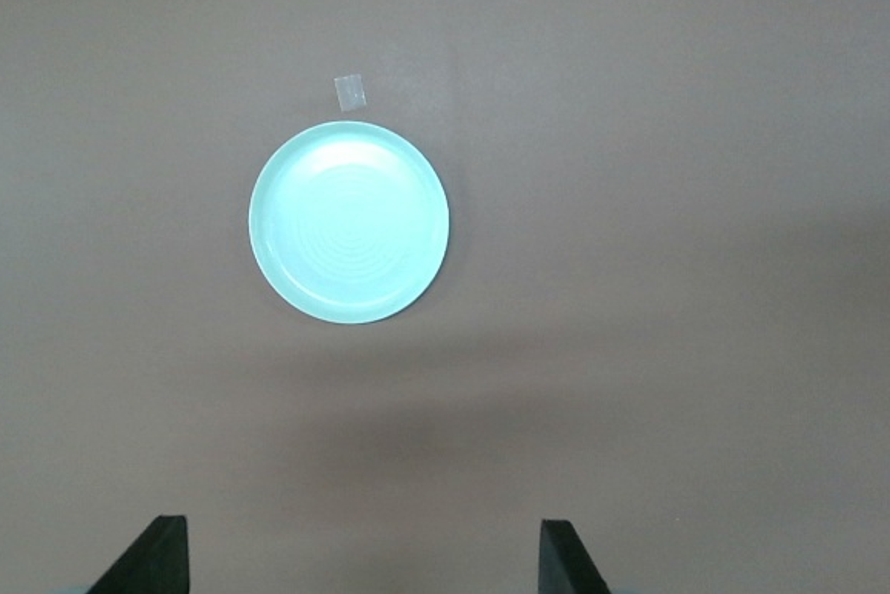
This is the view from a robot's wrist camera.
Q: Report the depth value at the plate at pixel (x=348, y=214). (in centimetres) Digits only.
A: 55.8
Q: how far to strafe and how far to raise or lower to aim at the plate
(in centimetres) Digits only. Count right and up as positive.
A: -4.2, 11.3
